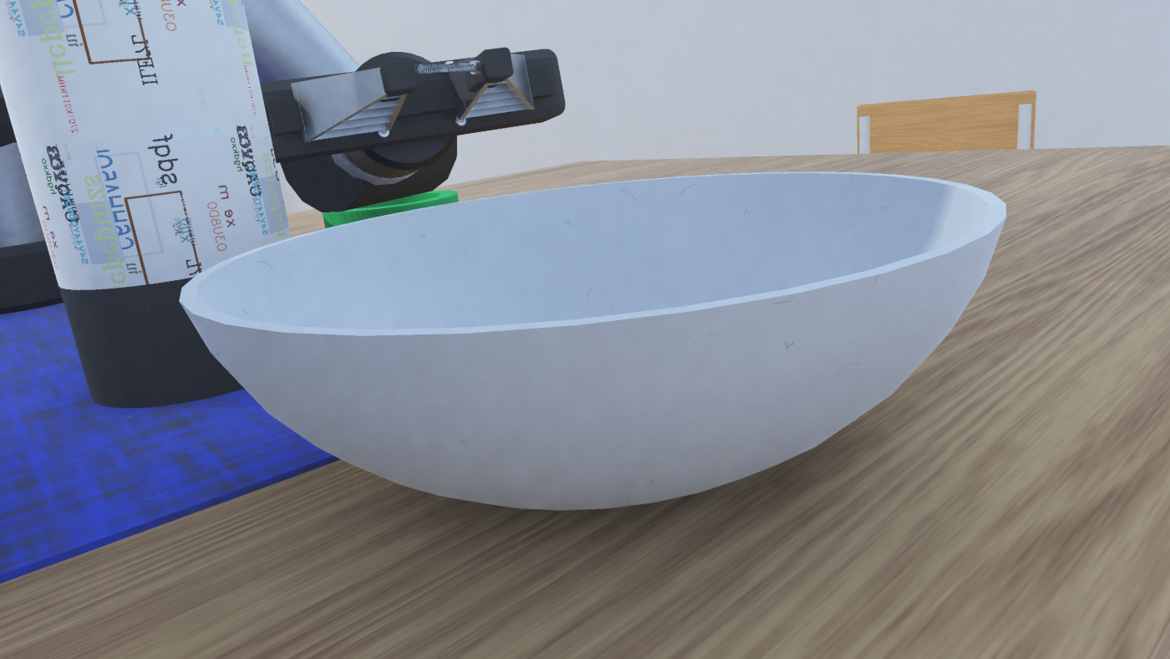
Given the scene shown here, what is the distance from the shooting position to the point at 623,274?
26.9 cm

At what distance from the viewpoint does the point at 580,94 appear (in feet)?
10.212

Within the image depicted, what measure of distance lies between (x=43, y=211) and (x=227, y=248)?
56 mm

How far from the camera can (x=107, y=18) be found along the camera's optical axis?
23.6cm

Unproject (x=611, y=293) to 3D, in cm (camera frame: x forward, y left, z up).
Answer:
(26.6, -0.9, 1.2)

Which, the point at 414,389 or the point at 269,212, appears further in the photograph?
the point at 269,212

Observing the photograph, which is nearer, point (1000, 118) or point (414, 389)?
point (414, 389)

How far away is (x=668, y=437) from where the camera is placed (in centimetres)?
12.3

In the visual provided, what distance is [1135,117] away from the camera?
11.763 ft

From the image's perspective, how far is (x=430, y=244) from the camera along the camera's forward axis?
0.260 m

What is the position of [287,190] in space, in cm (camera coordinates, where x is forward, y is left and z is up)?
(300.1, 109.0, 51.1)

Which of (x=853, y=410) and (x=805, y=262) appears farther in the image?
(x=805, y=262)

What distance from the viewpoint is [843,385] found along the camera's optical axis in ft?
0.422

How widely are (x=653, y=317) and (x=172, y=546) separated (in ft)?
0.423

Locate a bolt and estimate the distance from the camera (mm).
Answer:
[471,67], 295 mm

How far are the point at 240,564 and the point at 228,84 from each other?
16.4cm

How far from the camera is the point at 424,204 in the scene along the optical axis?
0.579 metres

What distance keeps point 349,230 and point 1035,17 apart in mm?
3895
